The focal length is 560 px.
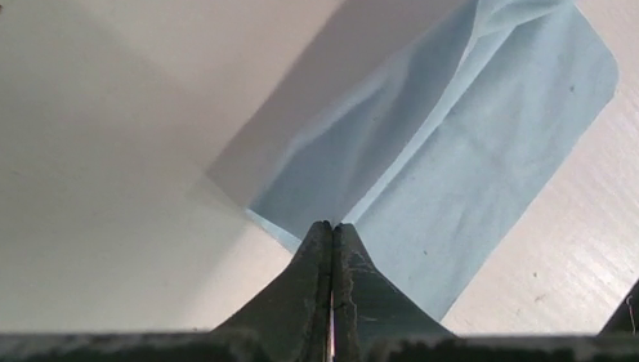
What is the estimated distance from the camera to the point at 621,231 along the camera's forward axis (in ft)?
0.721

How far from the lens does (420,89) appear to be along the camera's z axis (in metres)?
0.183

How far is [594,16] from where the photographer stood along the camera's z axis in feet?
0.664

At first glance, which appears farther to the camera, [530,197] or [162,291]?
[530,197]

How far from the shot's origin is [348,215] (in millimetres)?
182

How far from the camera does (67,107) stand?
0.162m

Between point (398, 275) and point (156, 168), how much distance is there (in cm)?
8.9

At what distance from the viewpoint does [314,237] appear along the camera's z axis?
129 millimetres

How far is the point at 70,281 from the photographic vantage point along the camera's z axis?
169 mm

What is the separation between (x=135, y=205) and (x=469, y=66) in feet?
0.381

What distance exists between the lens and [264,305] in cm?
9.0

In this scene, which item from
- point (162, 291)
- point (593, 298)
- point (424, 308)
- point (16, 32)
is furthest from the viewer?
point (593, 298)

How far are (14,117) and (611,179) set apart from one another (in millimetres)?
210

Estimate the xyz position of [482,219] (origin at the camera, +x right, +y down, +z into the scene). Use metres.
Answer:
(0.060, 0.014, 0.202)

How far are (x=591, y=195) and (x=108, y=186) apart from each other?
0.576 ft

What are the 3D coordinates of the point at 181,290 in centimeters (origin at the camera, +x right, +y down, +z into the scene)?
(-4.3, 3.5, 17.8)

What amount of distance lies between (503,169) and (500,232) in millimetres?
24

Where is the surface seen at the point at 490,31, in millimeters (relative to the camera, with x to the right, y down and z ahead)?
(57, -49, 181)

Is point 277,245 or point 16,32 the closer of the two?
point 16,32

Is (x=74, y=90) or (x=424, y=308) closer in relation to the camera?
(x=74, y=90)

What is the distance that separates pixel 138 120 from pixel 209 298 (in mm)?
60

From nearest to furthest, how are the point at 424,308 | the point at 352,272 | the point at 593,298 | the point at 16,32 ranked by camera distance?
the point at 352,272
the point at 16,32
the point at 424,308
the point at 593,298

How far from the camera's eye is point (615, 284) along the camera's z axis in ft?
0.729
